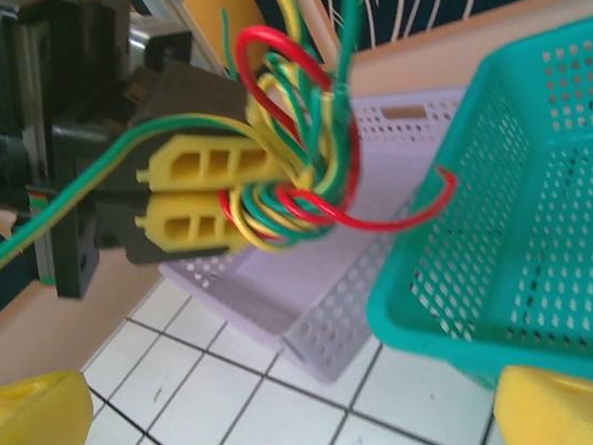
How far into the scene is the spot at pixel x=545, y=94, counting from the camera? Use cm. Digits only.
42.4

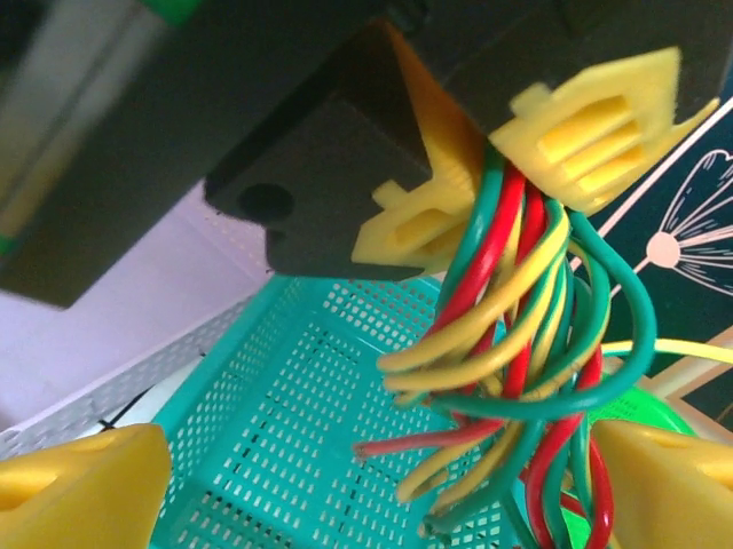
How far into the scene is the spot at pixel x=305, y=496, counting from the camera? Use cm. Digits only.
37.5

